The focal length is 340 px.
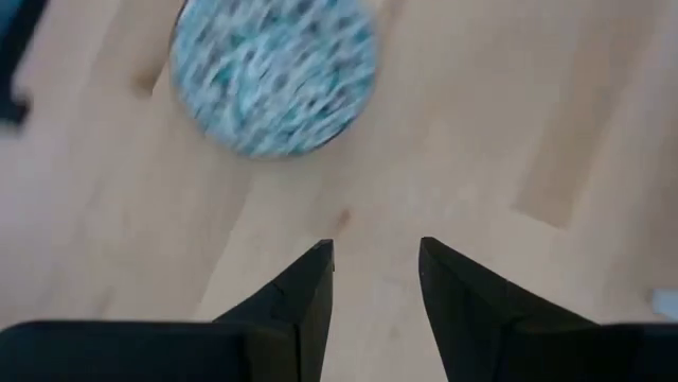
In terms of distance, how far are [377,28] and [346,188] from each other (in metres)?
0.12

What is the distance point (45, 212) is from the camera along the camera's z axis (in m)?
0.25

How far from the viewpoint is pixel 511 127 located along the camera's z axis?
26.5 cm

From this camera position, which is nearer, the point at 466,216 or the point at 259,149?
the point at 259,149

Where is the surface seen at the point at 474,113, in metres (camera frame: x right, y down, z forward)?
(0.102, -0.062, 0.263)

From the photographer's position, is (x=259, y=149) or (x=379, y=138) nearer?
(x=259, y=149)

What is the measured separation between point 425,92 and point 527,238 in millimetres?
138

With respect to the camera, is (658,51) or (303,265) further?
(658,51)

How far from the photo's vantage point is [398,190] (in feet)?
0.86

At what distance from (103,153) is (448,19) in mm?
278

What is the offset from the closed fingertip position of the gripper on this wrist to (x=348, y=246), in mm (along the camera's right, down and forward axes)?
(-5, 21, 150)

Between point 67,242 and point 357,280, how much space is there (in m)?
0.22

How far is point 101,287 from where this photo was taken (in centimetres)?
25.2

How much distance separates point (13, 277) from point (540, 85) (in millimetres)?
422

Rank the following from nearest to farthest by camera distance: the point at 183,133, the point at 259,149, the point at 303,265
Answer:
the point at 303,265
the point at 259,149
the point at 183,133

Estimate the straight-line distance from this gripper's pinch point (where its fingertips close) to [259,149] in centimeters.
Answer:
12.3

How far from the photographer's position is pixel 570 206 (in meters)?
0.27

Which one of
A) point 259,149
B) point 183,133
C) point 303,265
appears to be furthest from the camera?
point 183,133

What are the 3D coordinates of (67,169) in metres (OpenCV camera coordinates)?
(-0.201, -0.018, 0.250)

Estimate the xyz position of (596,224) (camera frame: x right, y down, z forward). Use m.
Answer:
(0.202, 0.024, 0.268)

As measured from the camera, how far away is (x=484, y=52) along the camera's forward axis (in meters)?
0.26

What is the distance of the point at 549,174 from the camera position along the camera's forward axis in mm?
266

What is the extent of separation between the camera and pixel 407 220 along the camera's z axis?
26.1cm

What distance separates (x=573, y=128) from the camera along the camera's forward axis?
26.7 cm

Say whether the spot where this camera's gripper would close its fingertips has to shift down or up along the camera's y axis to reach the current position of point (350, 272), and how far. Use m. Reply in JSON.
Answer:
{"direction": "down", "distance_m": 0.041}

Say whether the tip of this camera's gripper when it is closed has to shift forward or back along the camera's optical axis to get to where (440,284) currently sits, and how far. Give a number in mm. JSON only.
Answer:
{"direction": "back", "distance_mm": 22}

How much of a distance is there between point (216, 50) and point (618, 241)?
333mm
